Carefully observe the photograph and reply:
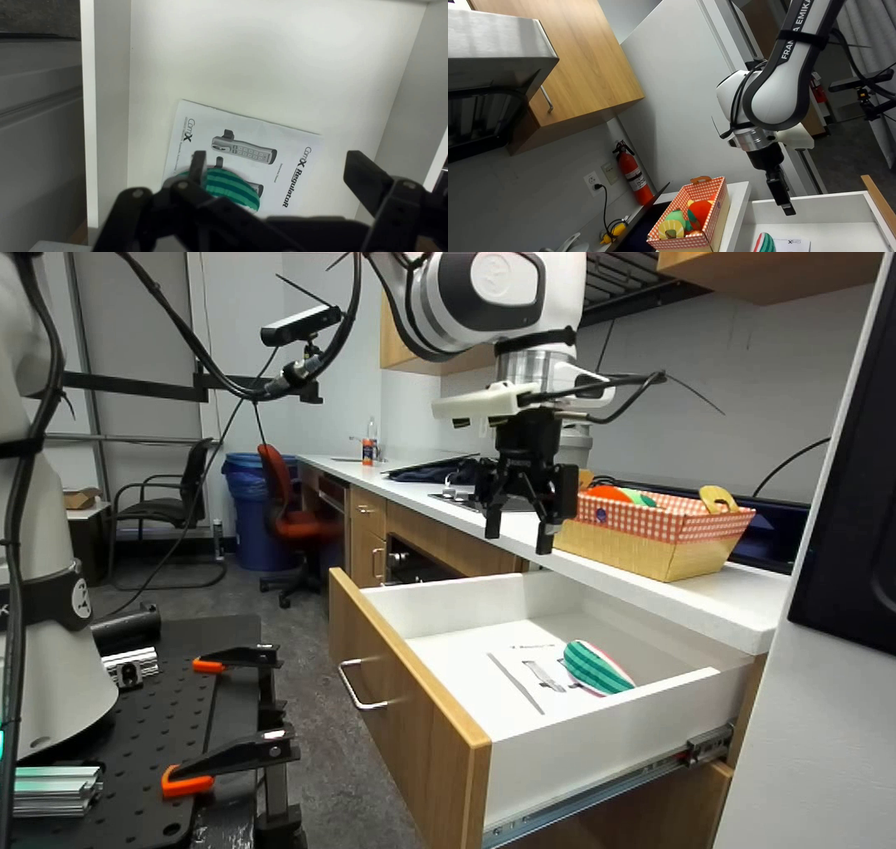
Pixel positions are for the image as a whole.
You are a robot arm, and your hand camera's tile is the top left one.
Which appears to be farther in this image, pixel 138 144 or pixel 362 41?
pixel 138 144

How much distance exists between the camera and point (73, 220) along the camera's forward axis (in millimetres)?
477

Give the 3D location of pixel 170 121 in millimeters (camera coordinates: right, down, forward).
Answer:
(-79, -8, 372)

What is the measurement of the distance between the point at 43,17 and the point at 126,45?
0.941 metres

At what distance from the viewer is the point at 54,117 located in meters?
0.386

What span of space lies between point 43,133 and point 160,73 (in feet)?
0.625

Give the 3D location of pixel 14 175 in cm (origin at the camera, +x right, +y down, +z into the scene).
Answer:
(-26.7, 6.1, 32.5)

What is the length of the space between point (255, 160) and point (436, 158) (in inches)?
8.43

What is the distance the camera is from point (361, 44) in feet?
1.079

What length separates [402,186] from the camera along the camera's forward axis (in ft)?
0.375

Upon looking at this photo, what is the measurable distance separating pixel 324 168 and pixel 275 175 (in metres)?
0.073

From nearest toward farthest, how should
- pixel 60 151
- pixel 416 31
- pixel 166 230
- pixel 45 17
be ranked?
pixel 166 230
pixel 416 31
pixel 60 151
pixel 45 17

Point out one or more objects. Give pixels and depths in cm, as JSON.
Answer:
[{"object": "white printed booklet", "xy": [294, 140], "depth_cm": 36.9}, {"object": "watermelon", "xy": [231, 185], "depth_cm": 35.8}]

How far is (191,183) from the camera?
0.117m

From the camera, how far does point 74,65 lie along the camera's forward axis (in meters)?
0.430

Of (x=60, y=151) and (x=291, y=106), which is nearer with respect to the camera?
(x=291, y=106)

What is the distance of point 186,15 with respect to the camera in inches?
12.94

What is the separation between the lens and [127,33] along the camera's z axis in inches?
13.08
